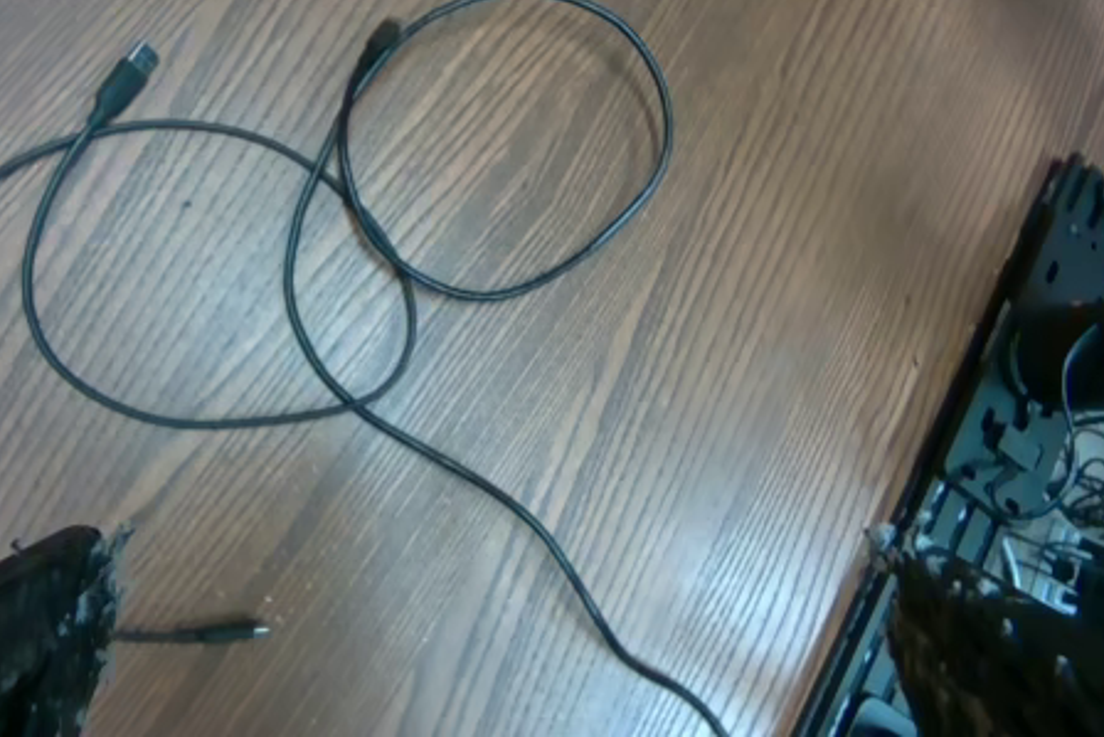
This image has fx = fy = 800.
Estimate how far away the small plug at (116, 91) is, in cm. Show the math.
Physical size ~ 5.1 cm
Edges: (89, 126), (152, 47)
Size in pixels = sqrt((152 - 89)**2 + (126 - 47)**2) = 101 px
Depth = focal length * physical size / size in pixels = 800 * 5.1 / 101 = 40.4 cm
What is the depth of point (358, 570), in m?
0.402
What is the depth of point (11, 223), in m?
0.386
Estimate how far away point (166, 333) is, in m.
0.396
